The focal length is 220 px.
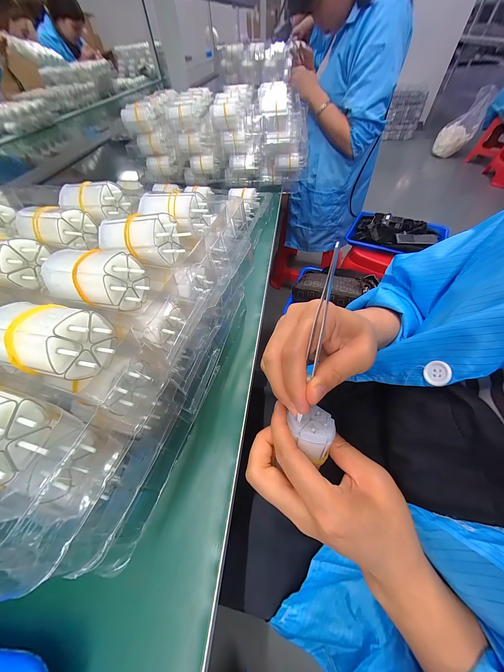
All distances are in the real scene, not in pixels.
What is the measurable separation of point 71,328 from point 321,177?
3.499 feet

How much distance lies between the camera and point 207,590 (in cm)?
16.7

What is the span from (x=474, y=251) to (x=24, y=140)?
6.012ft

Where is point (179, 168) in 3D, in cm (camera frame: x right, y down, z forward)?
(-17.5, -40.1, 53.7)

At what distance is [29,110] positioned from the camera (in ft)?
3.612

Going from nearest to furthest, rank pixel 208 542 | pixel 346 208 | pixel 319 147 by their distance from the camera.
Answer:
pixel 208 542 < pixel 319 147 < pixel 346 208

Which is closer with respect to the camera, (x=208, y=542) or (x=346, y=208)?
(x=208, y=542)

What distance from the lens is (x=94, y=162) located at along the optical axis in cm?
164.0

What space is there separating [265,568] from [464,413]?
11.60 inches

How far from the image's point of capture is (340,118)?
75.5cm

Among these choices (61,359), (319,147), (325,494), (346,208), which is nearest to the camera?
(61,359)

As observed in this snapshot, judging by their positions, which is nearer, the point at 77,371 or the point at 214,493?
the point at 77,371

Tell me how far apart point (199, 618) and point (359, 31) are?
1156 mm

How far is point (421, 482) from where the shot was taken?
0.184 metres

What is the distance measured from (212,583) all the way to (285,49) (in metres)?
1.667

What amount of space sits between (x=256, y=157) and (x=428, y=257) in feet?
1.472

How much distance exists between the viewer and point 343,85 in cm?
70.3

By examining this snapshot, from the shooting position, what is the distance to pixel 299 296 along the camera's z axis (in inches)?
25.64

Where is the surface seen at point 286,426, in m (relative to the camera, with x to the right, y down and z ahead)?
(0.026, 0.068, 0.168)

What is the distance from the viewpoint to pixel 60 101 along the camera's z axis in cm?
137.3

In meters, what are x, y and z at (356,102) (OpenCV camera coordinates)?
(0.323, -0.721, 0.691)

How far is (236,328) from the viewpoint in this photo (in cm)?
31.2

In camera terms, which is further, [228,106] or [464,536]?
[228,106]
